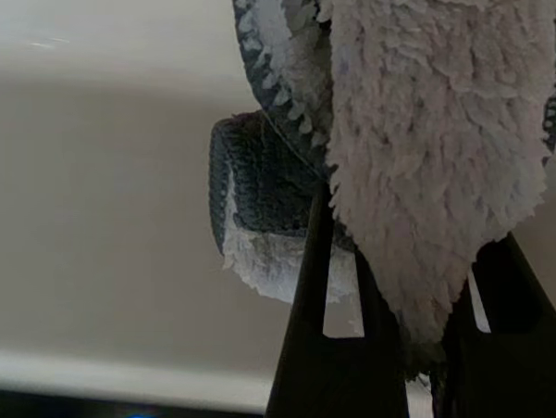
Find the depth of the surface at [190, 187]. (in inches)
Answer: Around 8.8 inches.
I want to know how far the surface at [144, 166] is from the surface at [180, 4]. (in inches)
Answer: It's about 2.4 inches.
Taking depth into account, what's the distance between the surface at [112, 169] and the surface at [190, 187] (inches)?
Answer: 1.3 inches or so.
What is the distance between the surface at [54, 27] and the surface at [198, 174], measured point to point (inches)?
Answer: approx 3.6 inches
